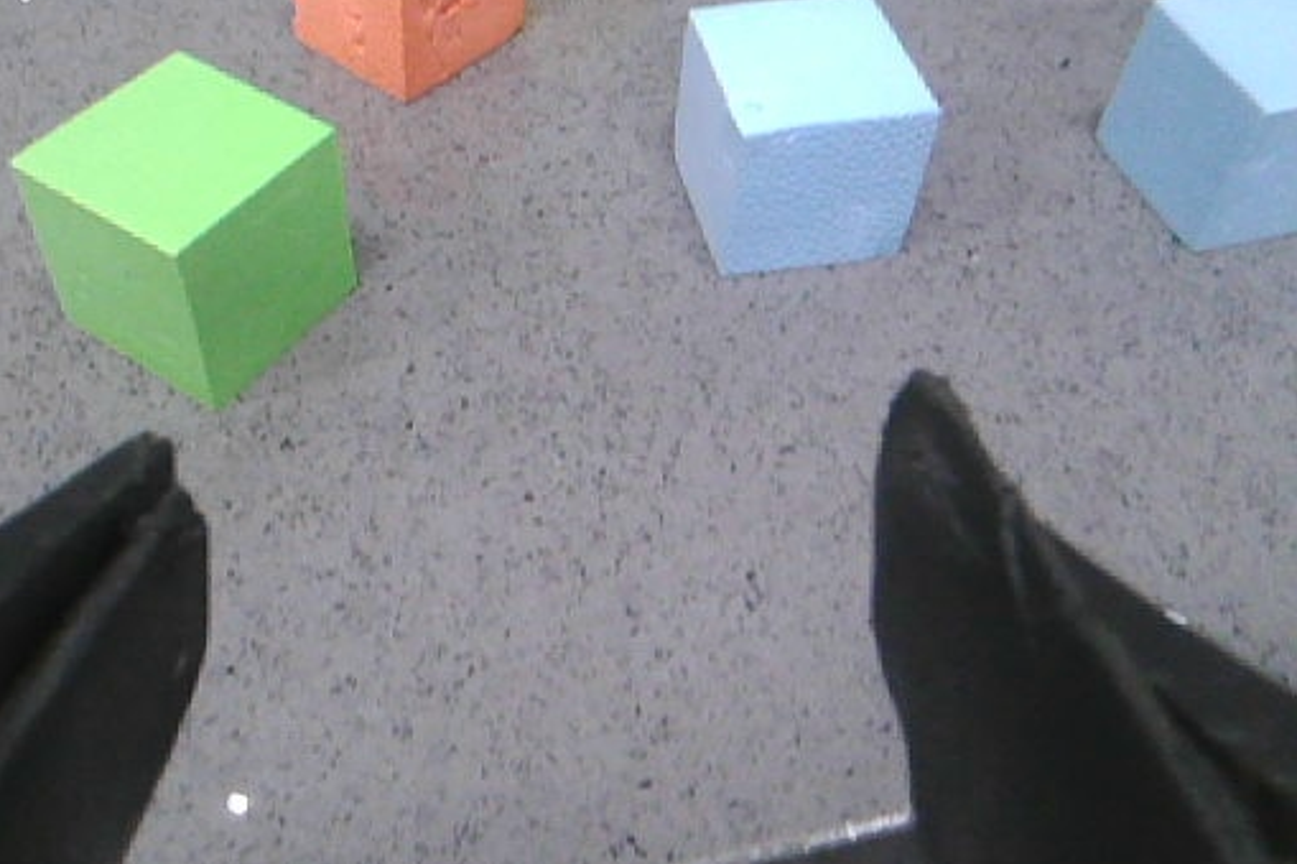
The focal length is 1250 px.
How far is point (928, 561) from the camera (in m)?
0.104
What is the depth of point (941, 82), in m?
0.463
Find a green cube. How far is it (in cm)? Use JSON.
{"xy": [184, 202], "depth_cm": 31.7}
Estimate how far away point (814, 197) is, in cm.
37.1
